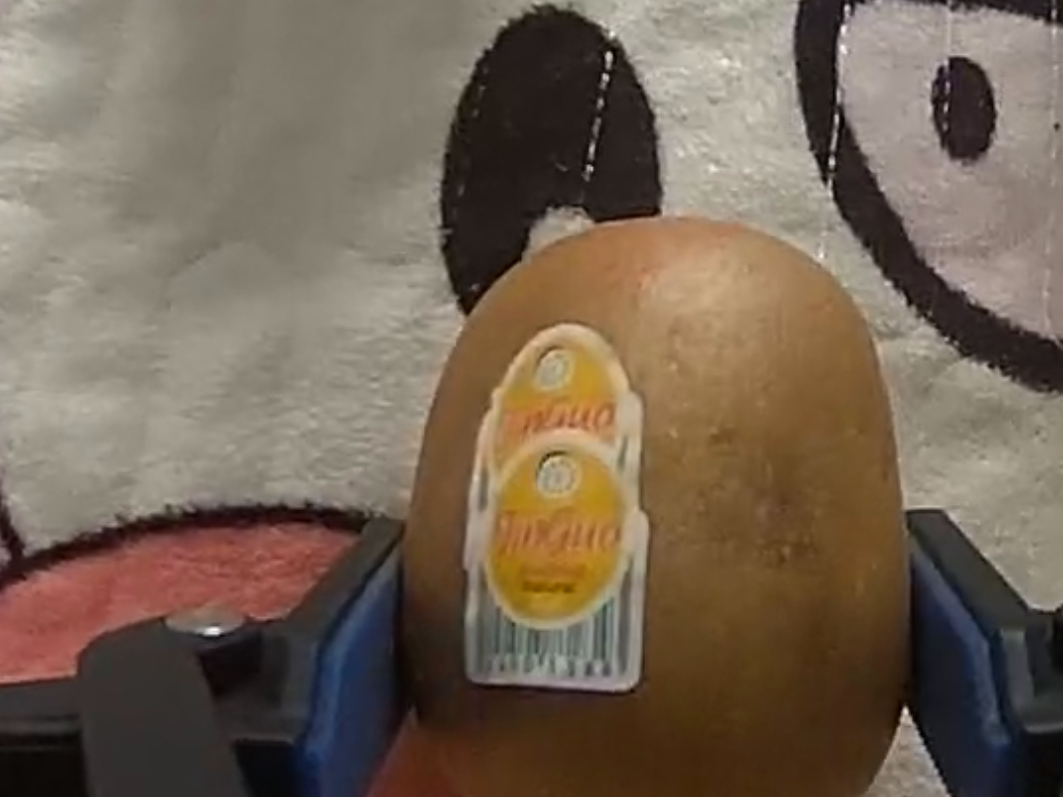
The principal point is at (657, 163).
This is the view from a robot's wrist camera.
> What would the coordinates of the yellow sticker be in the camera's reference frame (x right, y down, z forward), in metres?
(-0.008, 0.028, 0.124)
